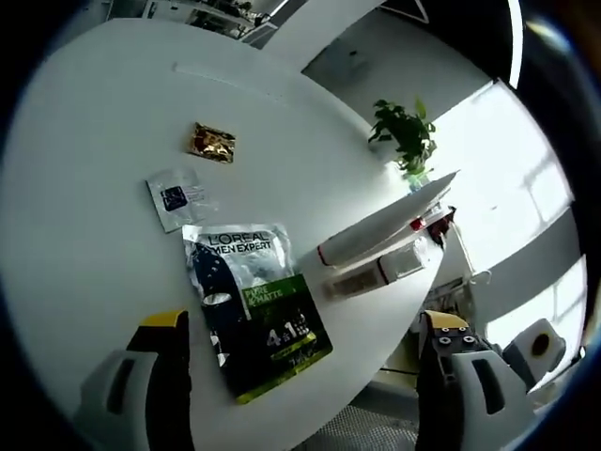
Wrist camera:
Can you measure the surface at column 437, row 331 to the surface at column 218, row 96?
Best guess: 415 millimetres.
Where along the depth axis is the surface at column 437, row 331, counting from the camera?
Its depth is about 66 millimetres.
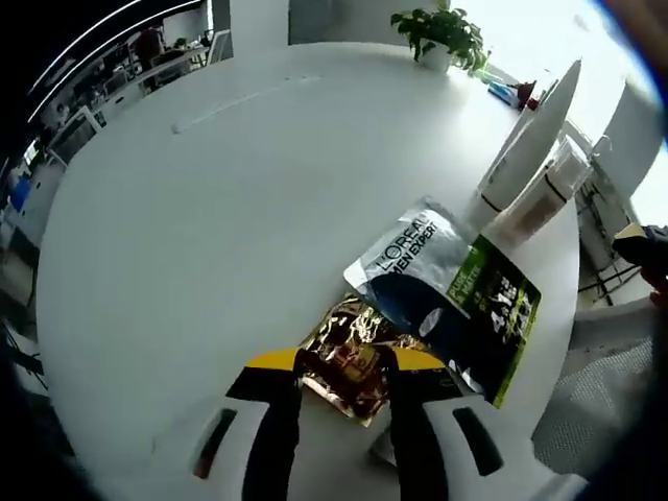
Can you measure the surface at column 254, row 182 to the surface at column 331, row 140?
Best guess: 101 millimetres.
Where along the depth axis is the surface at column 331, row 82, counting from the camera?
Its depth is about 341 millimetres.
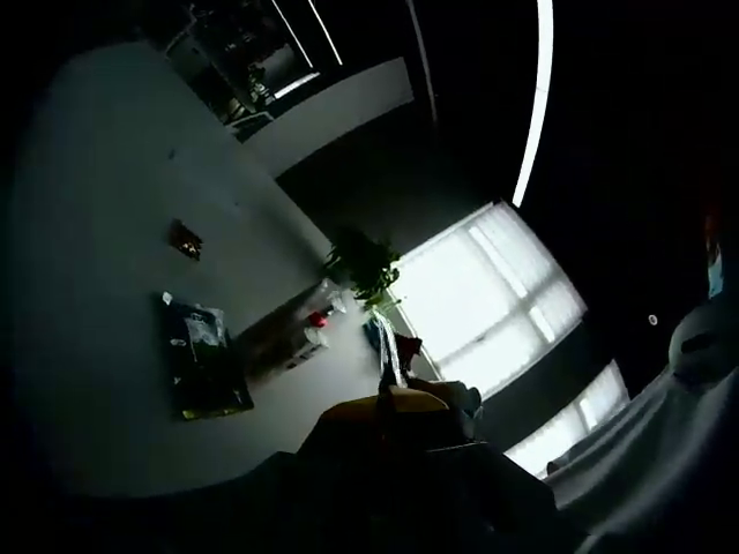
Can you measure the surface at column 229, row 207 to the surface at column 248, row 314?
Best guess: 320 millimetres.
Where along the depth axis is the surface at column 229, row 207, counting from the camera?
Its depth is about 540 millimetres.
